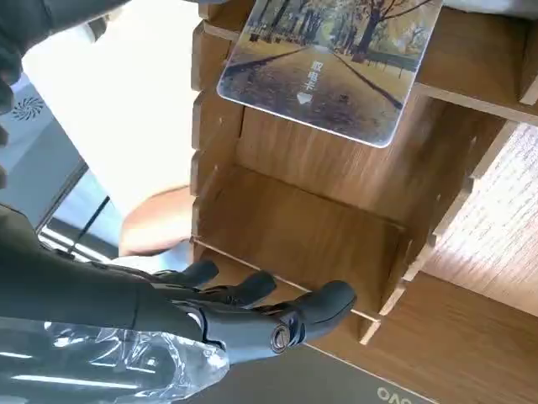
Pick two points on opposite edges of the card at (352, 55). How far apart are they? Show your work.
True size ≈ 6.1 cm
Edges: (246, 21), (414, 76)
Size in pixels = sqrt((414 - 246)^2 + (76 - 21)^2) = 177 px
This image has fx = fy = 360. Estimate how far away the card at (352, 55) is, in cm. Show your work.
Depth = focal length * true size / size in pixels = 360 * 6.1 / 177 = 12.4 cm
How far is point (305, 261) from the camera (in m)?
0.189
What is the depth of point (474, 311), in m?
0.202
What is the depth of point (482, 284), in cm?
20.0
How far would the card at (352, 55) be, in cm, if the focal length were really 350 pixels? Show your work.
Depth = focal length * true size / size in pixels = 350 * 6.1 / 177 = 12.1 cm
